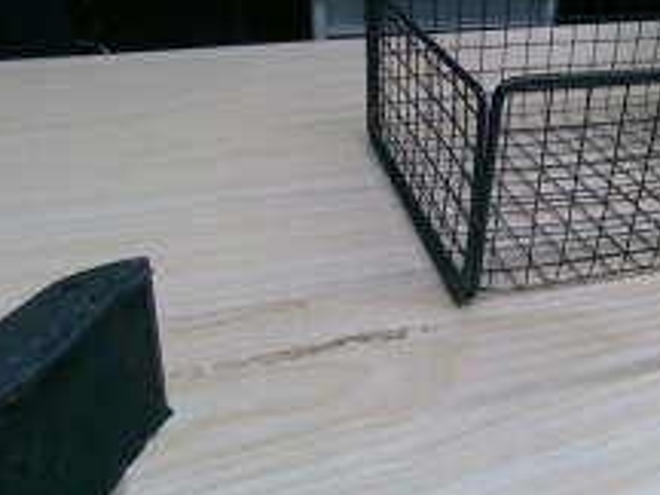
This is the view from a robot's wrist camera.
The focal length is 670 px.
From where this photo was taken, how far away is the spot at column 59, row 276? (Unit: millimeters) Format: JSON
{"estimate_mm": 259}
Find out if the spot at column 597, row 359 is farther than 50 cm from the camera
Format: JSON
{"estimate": false}
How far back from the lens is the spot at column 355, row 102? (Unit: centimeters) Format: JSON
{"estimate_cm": 39.5}
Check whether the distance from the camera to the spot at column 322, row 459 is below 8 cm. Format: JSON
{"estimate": false}
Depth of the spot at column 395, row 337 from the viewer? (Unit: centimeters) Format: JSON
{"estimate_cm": 21.8}
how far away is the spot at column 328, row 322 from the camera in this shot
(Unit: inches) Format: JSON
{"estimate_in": 8.9}
